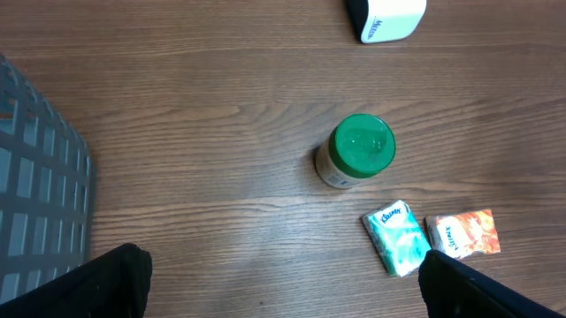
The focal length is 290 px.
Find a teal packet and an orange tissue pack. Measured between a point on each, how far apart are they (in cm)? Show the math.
Teal packet: pixel (401, 244), depth ≈ 32.4 cm
Orange tissue pack: pixel (462, 233), depth ≈ 33.4 cm
Gap across the image ≈ 7.7 cm
Depth gap = 33.4 - 32.4 = 1.0 cm
Total distance = √(gap across the image² + depth gap²) = √(7.7² + 1.0²) = 7.8 cm
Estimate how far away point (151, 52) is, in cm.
38.3
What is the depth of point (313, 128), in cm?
38.1
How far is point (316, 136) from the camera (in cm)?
37.8
